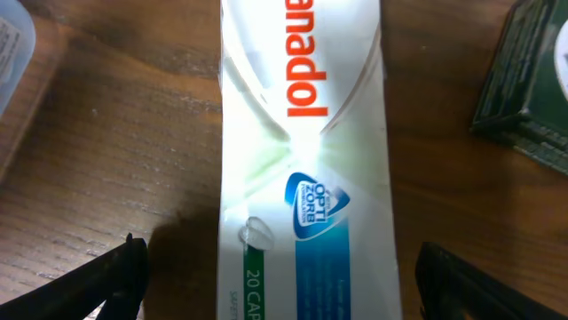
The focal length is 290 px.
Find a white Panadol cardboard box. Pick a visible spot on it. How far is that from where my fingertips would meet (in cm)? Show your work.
Where the fingertips would meet: pixel (280, 264), depth ~ 9.5 cm
White Panadol cardboard box: pixel (308, 269), depth ~ 7.6 cm
Forward = object depth - fingertip depth = 7.6 - 9.5 = -1.9 cm
Right of the fingertips ~ 0.7 cm
Down from the fingertips ~ -0.5 cm
Straight-line distance = sqrt(forward**2 + right**2 + down**2) = sqrt((-1.9)**2 + 0.7**2 + (-0.5)**2) = 2.1 cm
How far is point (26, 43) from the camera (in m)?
0.099
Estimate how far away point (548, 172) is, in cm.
11.7
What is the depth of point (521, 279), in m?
0.110
